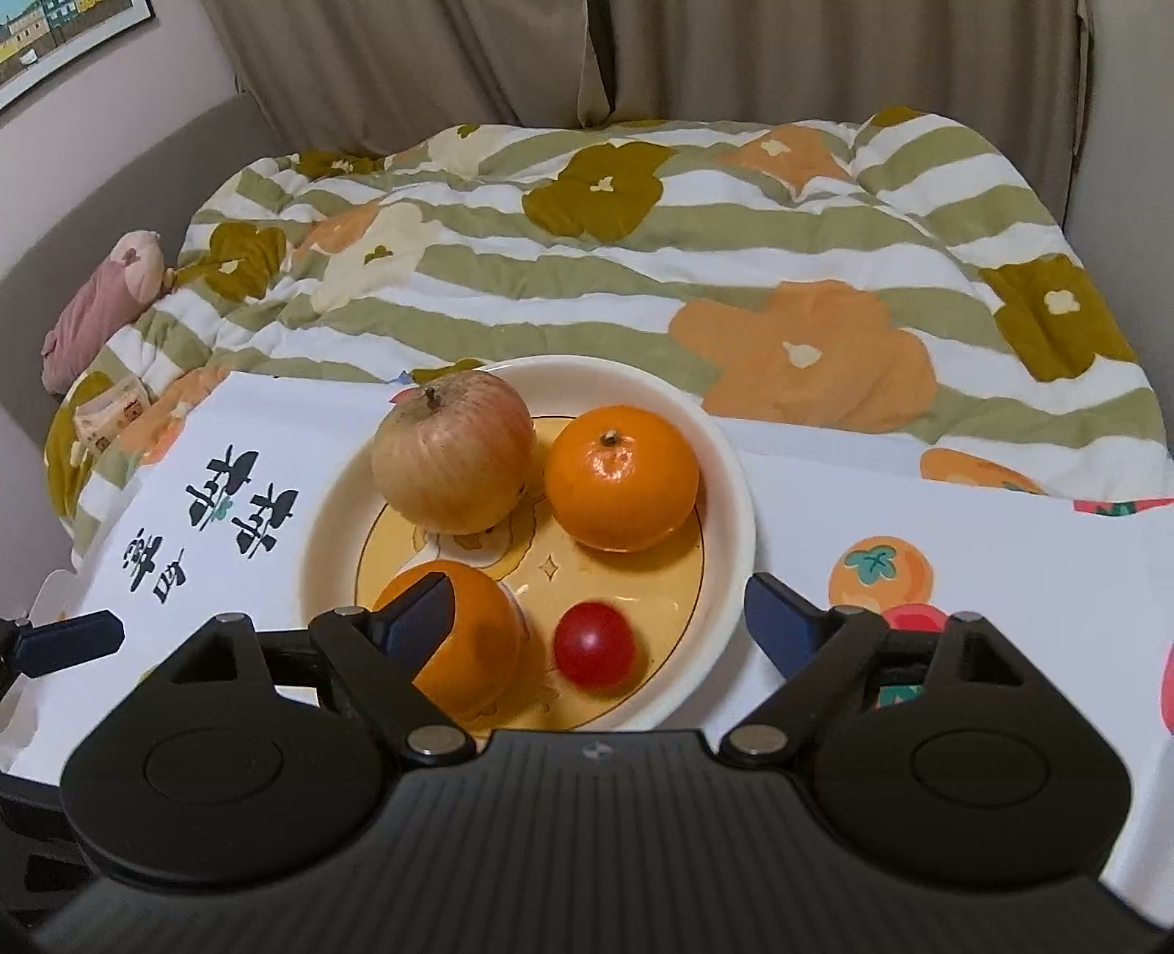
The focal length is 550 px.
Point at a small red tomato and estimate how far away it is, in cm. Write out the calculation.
Pixel: (594, 646)
Edge pixels: (552, 648), (636, 643)
Apparent size = √((636 - 552)² + (648 - 643)²) = 84 px
Real size ≈ 3.0 cm
Depth = focal length × real size / apparent size = 550 × 3.0 / 84 = 19.6 cm
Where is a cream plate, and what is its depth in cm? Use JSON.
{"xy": [737, 529], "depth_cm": 19.6}
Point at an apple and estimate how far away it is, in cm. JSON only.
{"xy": [453, 461], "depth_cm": 20.9}
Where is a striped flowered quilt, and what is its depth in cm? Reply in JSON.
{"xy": [660, 279], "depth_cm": 66.0}
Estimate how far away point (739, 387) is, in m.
0.52
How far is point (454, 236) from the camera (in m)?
0.81
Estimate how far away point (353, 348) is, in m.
0.72
